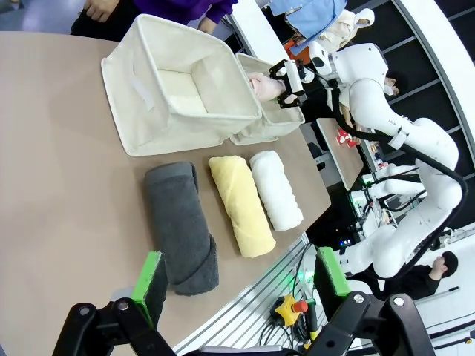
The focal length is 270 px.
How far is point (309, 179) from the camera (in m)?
1.036
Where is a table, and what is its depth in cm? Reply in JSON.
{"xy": [60, 186], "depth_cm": 32.1}
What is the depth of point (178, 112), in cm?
36.7
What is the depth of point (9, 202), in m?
0.253
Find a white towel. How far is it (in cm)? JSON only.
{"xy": [274, 189], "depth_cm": 66.2}
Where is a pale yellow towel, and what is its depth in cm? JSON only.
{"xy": [239, 204], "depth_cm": 53.8}
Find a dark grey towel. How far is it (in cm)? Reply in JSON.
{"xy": [179, 226], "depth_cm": 38.8}
